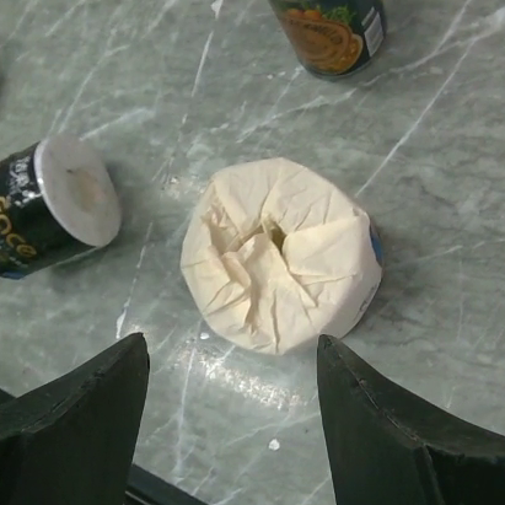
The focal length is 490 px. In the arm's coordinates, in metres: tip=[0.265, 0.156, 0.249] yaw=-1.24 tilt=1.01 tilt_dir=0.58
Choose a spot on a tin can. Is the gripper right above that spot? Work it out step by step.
Tin can: pixel (334, 32)
Spot straight below the gripper: (361, 335)
Error right in the image: about -0.001 m
Error up in the image: about 0.202 m
Image right, in the arm's axes = (cos(yaw), sin(yaw)) = (cos(-1.24), sin(-1.24)) = (0.325, -0.946)
Image up, in the arm's axes = (-sin(yaw), cos(yaw)) = (0.946, 0.325)
Move = error right * image right + error up * image up = -0.001 * (0.325, -0.946) + 0.202 * (0.946, 0.325) = (0.191, 0.067) m
New position = tip + move = (0.265, 0.156) + (0.191, 0.067) = (0.456, 0.223) m
Length of the move = sqrt(0.191^2 + 0.067^2) = 0.202 m
Lined up (within 0.02 m)? 0.202 >= 0.02, so no
